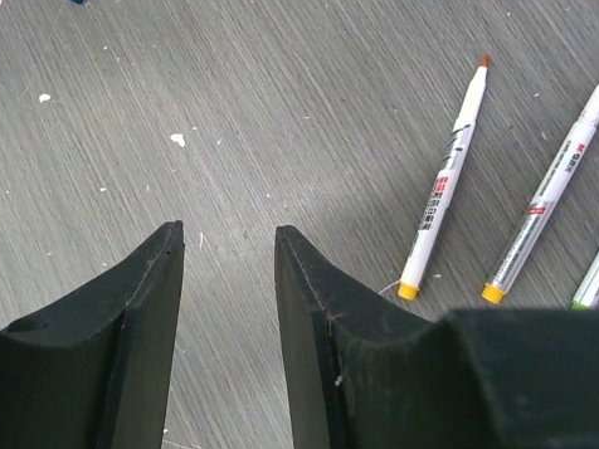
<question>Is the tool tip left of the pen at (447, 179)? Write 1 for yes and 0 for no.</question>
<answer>1</answer>
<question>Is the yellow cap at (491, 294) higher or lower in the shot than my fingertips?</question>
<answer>Lower.</answer>
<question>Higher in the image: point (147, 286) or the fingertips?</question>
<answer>The fingertips.</answer>
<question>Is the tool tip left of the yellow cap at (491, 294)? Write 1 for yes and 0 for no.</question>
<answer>1</answer>
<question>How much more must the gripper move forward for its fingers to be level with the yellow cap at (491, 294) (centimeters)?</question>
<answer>About 3.2 centimeters.</answer>
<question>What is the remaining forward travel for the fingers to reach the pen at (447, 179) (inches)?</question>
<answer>About 3.2 inches.</answer>
